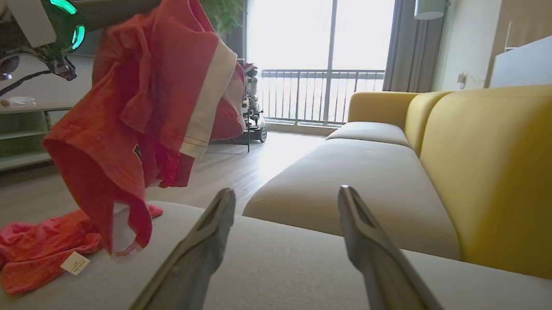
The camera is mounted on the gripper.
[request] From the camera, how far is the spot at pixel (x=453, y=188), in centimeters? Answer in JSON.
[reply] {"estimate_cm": 73.6}
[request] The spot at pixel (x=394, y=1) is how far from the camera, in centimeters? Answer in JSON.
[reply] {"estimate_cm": 343.2}
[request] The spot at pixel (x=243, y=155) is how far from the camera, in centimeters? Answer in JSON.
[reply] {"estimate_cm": 270.1}
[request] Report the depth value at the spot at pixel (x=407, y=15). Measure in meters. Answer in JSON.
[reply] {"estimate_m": 3.361}
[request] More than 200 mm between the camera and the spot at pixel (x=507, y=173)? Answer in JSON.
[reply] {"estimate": true}
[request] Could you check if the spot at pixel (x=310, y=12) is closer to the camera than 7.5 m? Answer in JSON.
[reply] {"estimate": true}
